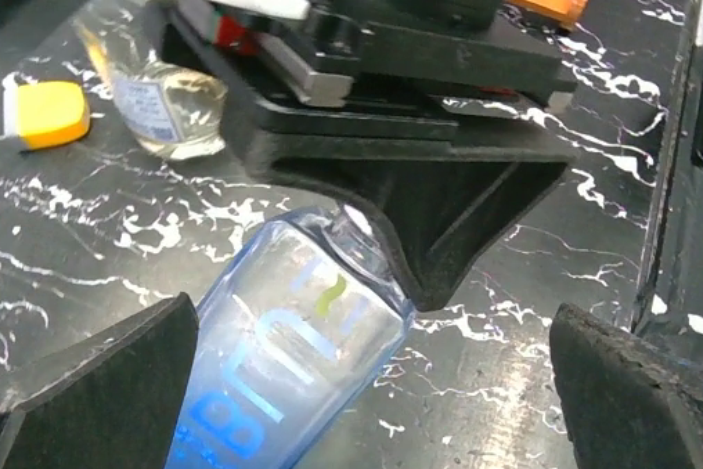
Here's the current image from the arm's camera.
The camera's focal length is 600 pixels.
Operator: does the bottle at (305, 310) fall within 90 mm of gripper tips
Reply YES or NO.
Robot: YES
